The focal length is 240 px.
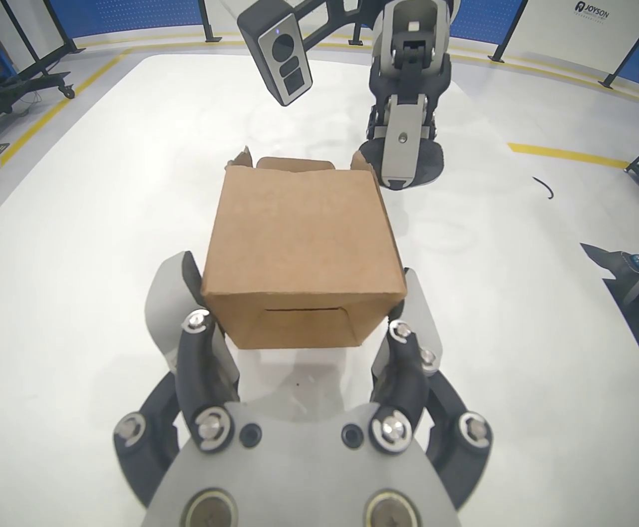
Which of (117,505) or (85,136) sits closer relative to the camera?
(117,505)

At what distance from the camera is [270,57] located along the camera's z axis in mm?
164

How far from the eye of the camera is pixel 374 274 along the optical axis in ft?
0.32

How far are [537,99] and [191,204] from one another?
9.470 feet

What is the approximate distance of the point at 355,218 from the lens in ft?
0.37

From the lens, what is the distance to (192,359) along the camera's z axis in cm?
7.2

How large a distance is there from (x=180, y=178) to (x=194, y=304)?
0.21m

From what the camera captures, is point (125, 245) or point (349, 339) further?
point (125, 245)

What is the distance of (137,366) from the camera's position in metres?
0.14

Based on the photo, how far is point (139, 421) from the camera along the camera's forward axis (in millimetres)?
68

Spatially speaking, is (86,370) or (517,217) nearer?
(86,370)

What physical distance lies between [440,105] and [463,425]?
471mm

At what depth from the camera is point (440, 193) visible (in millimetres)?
255

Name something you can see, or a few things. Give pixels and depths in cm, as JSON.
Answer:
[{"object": "worktop", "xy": [100, 209], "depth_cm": 21.4}, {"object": "carton", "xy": [299, 233], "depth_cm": 10.7}]

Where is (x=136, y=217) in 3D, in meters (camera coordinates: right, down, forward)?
(-0.153, -0.045, 0.211)

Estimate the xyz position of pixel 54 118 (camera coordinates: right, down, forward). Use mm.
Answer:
(-1731, -1029, 1471)

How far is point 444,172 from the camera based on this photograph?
0.28 metres

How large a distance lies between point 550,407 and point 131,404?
26.5cm
